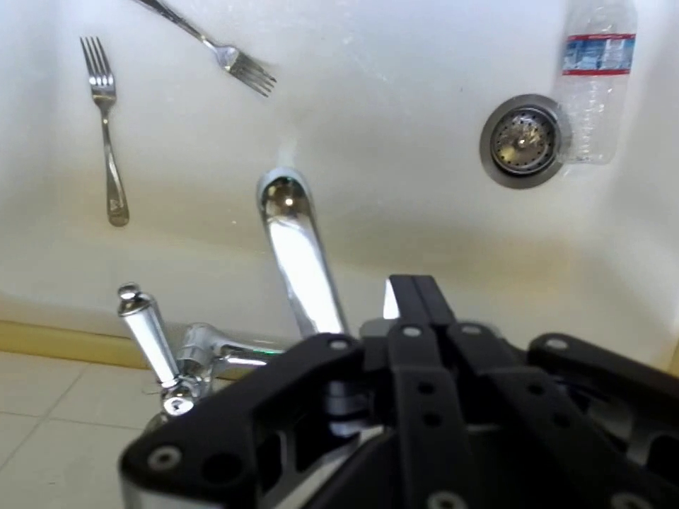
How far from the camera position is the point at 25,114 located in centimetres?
52.6

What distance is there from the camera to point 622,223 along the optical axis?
61.1cm

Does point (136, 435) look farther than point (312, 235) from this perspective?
Yes

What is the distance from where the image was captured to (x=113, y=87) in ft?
1.883

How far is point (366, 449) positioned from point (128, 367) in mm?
448

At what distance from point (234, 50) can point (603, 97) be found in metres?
0.405

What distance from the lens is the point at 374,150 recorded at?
62.0 centimetres

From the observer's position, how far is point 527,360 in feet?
0.406

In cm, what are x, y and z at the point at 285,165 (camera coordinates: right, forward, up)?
(-6.5, 61.6, 10.7)

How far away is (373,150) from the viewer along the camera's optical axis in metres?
0.620

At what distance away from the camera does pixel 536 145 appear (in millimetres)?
633

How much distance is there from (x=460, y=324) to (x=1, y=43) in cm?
53.2

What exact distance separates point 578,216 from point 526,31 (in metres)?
0.229

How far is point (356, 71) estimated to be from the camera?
0.592 metres

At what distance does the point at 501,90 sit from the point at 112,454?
54.3cm

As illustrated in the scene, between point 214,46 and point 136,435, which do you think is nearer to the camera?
point 136,435

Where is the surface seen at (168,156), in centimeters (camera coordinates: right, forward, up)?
(-20.2, 60.2, 11.6)

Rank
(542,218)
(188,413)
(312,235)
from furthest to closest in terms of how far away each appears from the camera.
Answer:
(542,218), (312,235), (188,413)

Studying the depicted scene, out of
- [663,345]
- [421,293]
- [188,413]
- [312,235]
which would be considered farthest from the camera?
[663,345]

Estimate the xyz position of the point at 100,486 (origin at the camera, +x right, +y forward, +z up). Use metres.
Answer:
(-0.036, 0.077, -0.035)

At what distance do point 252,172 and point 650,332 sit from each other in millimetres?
470

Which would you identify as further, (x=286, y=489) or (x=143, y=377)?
(x=143, y=377)

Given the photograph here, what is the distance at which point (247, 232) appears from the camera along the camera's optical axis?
63.4 centimetres
